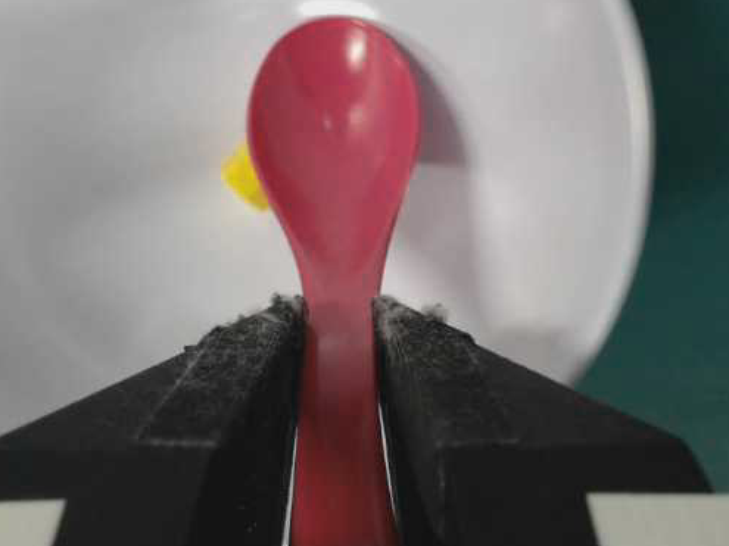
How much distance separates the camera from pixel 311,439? Around 14.8 cm.
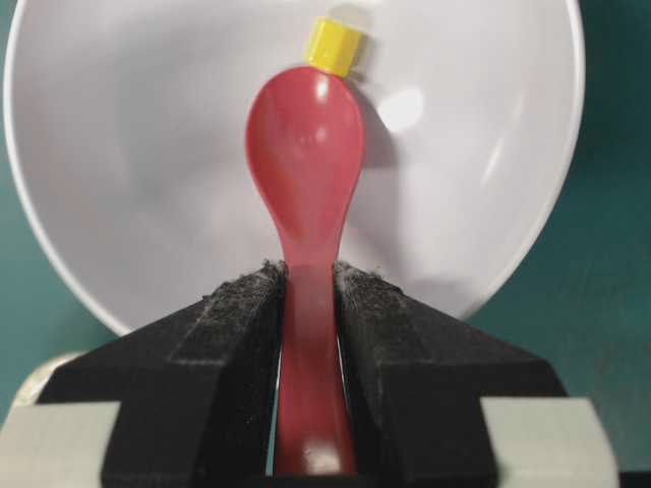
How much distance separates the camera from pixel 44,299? Around 25.5 cm.
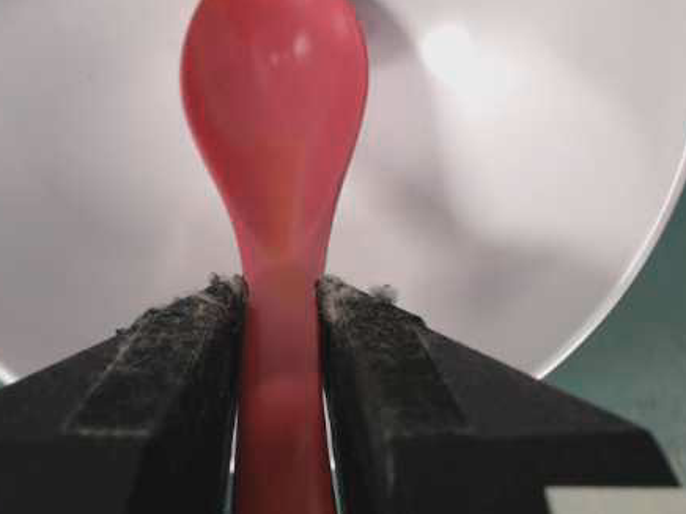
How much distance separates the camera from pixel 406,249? Around 22.4 cm.
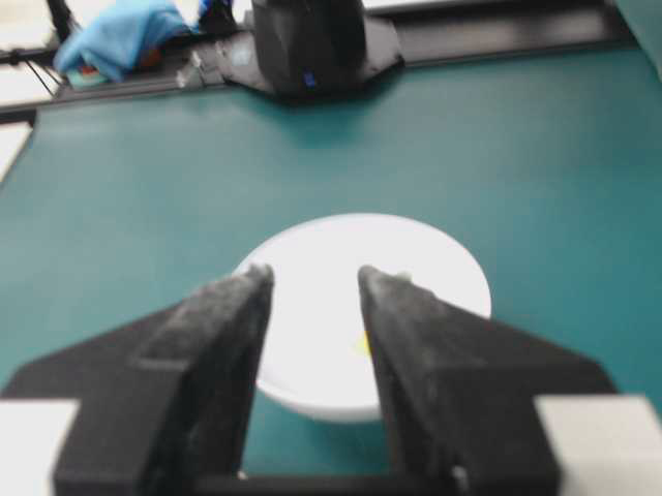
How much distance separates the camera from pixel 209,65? Around 77.5 cm.
